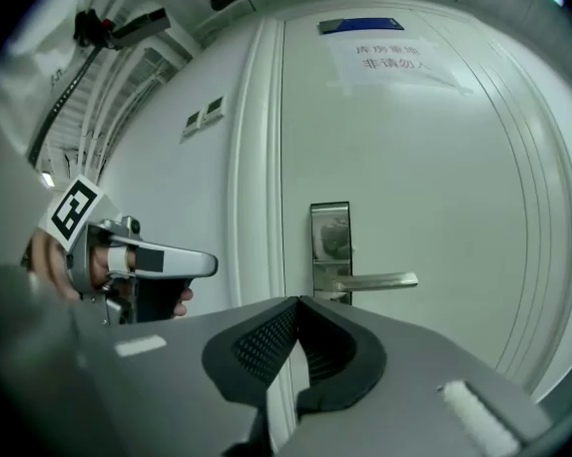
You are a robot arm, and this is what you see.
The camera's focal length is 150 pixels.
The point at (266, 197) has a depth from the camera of 300 millimeters.
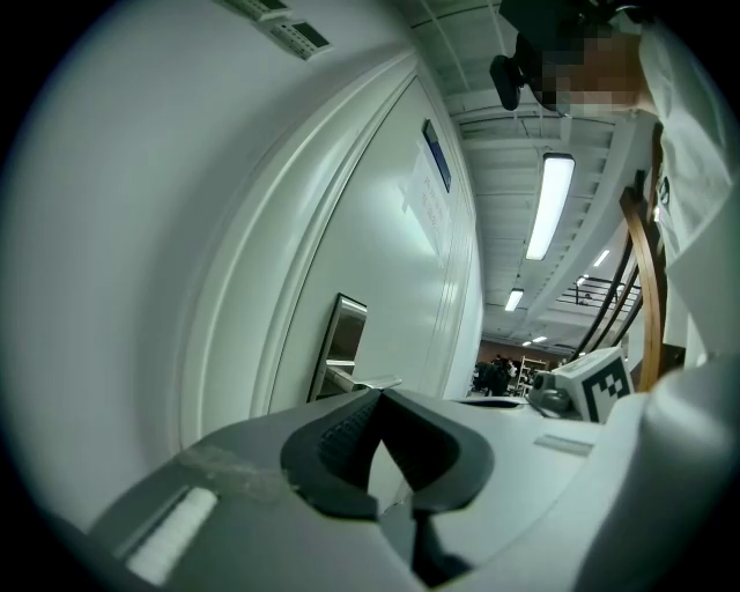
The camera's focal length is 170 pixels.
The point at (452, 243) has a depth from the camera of 726 millimeters.
